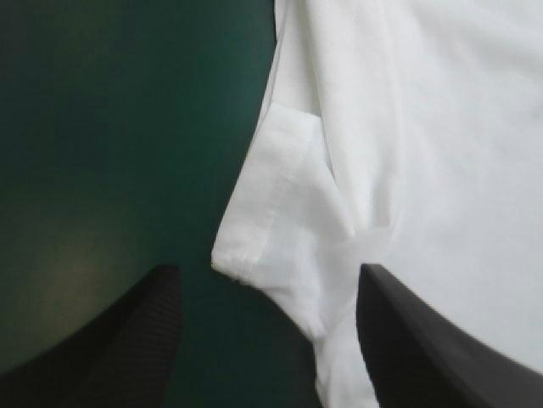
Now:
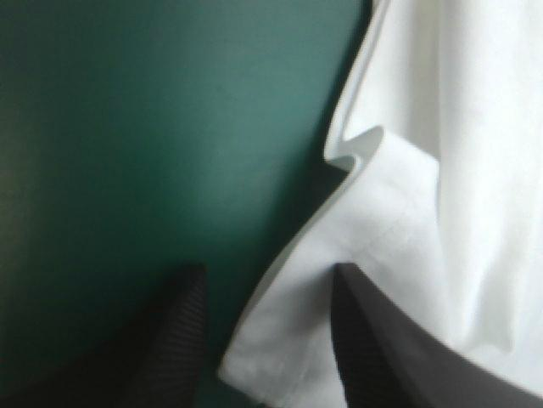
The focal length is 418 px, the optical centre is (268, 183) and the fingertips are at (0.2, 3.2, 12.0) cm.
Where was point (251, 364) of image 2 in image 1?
[227, 255]
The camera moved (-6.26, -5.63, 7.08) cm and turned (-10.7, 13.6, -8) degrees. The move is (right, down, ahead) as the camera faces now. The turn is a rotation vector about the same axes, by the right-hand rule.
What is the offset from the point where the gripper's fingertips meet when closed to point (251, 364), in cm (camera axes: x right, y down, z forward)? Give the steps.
Same point in image 1: (227, 255)
Lens distortion: small
Without the rotation = (227, 255) rotated by (10.7, -13.6, 8) degrees = (119, 164)
Shift in y = 164 − 364 = -200 px
Pixels from centre = 164 − 183 = -19 px
Depth = (focal length × move down − pixels from centre × move ahead) / shift = (418 × (-5.63) − (-19) × 7.08) / (-200) = (-2353.34 − (-134.52)) / (-200) = -2218.82 / (-200) = 11.1 cm
Right of the camera = (x − centre x) × depth / focal length = (251 − 268) × 11.1 / 418 = -0.5 cm
Down from the camera = (y − centre y) × depth / focal length = (364 − 183) × 11.1 / 418 = 4.8 cm
Offset = (right, down, depth) − fingertips = (-0.5, 4.8, 11.1) − (0.2, 3.2, 12.0) = (-0.7, 1.6, -0.9) cm
Would the fingertips close on that exact spot? maybe
